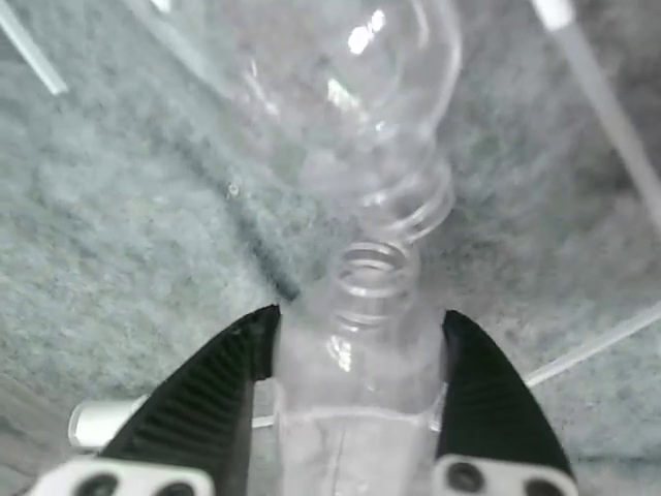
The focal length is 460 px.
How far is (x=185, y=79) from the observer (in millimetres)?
101

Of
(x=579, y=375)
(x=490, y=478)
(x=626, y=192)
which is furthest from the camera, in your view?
(x=579, y=375)

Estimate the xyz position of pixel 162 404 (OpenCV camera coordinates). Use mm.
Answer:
(-35, 31, 93)

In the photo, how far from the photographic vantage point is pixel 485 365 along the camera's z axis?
0.107 meters

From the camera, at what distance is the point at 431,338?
121 mm

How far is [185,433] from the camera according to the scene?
88 mm

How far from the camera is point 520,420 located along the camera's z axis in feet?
0.295

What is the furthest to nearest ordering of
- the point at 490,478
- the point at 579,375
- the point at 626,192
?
the point at 579,375 > the point at 626,192 > the point at 490,478

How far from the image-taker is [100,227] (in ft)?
0.415

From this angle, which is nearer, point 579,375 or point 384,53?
point 384,53

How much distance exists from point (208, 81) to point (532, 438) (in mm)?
97

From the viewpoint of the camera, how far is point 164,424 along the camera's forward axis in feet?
0.292

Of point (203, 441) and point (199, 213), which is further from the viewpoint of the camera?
point (199, 213)

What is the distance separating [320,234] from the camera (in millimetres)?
122

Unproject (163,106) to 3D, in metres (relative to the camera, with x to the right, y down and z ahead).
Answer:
(-0.040, -0.032, 0.106)

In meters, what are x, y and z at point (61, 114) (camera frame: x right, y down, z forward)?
(-0.065, -0.031, 0.109)

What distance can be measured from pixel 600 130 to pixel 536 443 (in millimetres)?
65

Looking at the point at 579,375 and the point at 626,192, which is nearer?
the point at 626,192

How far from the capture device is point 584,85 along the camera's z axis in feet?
0.312

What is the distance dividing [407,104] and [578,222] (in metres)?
0.051

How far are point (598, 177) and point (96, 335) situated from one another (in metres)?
0.153

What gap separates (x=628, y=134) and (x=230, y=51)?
0.086 metres
